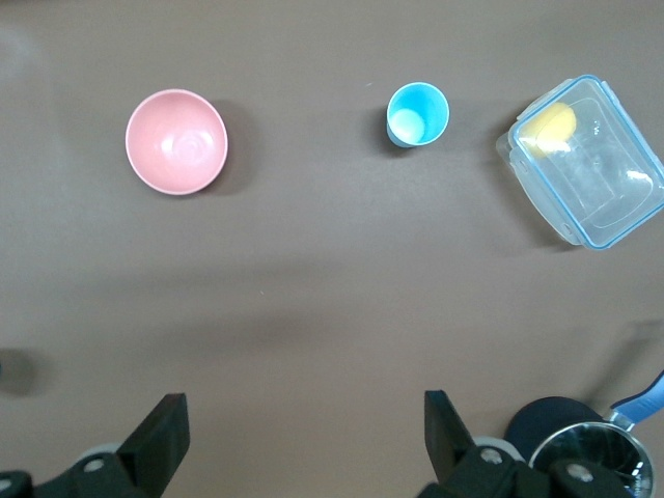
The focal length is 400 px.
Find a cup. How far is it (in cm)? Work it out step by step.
Pixel: (418, 109)
Edges: (418, 82), (418, 145)
Size in pixels = 145 - 82 = 63 px
True size: about 8.7 cm
Distance = focal length * true size / size in pixels = 400 * 8.7 / 63 = 55.2 cm
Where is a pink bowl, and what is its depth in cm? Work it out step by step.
Pixel: (176, 140)
Edges: (139, 105), (213, 179)
Size in pixels = sqrt((213 - 139)^2 + (179 - 105)^2) = 105 px
True size: about 13.2 cm
Distance = focal length * true size / size in pixels = 400 * 13.2 / 105 = 50.3 cm
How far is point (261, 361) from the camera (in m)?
0.599
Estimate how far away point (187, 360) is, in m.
0.600
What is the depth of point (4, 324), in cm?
59.6
